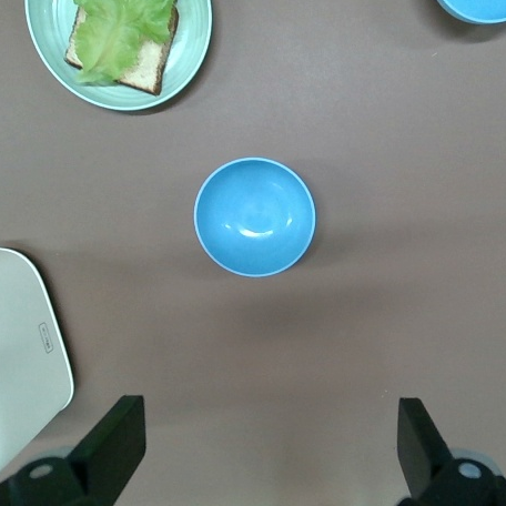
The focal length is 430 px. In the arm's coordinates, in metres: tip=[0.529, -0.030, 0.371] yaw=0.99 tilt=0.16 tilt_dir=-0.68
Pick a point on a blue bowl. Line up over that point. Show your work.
Blue bowl: at (254, 209)
Where the gripper would land: (296, 224)
Offset right in the picture ≈ -0.049 m
Offset up in the picture ≈ 0.018 m
Picture right, in the arm's axes = (cos(yaw), sin(yaw)) = (cos(0.99), sin(0.99)) = (0.549, 0.836)
Picture up, in the arm's axes = (-sin(yaw), cos(yaw)) = (-0.836, 0.549)
Move = offset right * picture right + offset up * picture up = -0.049 * (0.549, 0.836) + 0.018 * (-0.836, 0.549) = (-0.042, -0.031) m
Goal = tip + move = (0.529, -0.030) + (-0.042, -0.031) = (0.487, -0.061) m
Distance to move = sqrt((-0.042)^2 + (-0.031)^2) = 0.052 m
Lined up to begin with (within 0.02 m)? 0.052 >= 0.02, so no
